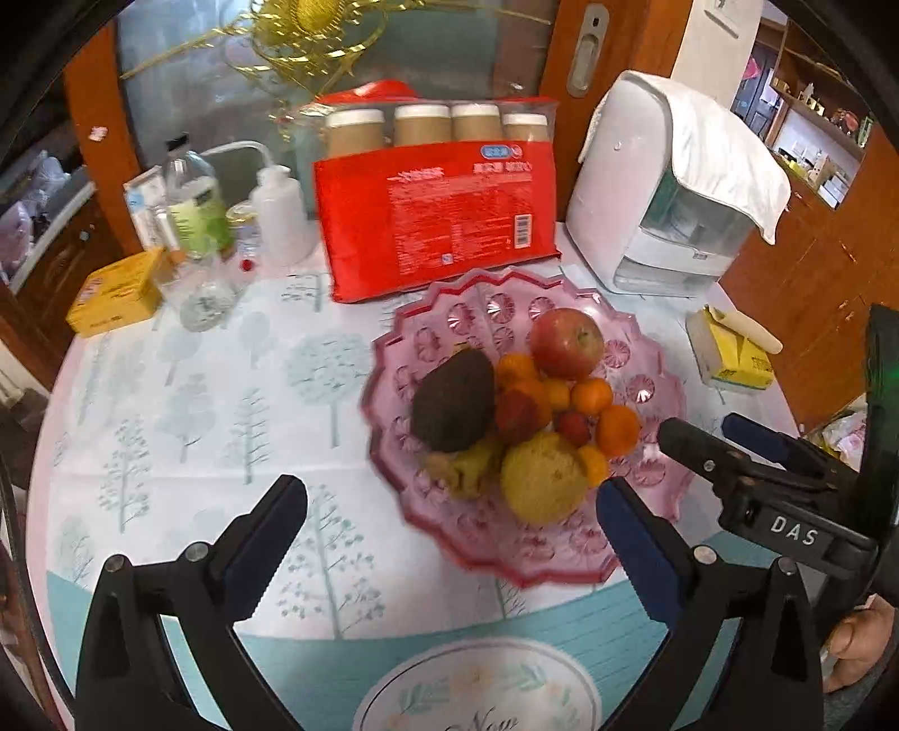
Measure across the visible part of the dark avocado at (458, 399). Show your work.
True span ≈ 5.6 cm
Edges: (414, 397), (494, 402)
Apparent span = √((494 - 414)² + (402 - 397)²) = 80 px
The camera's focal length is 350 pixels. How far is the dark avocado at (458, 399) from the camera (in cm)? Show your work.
Depth = focal length · true span / apparent span = 350 · 5.6 / 80 = 24.5 cm
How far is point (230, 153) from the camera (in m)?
0.29
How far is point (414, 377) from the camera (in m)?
0.28
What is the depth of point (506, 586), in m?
0.23
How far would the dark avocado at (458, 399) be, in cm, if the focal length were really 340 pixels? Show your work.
Depth = focal length · true span / apparent span = 340 · 5.6 / 80 = 23.8 cm
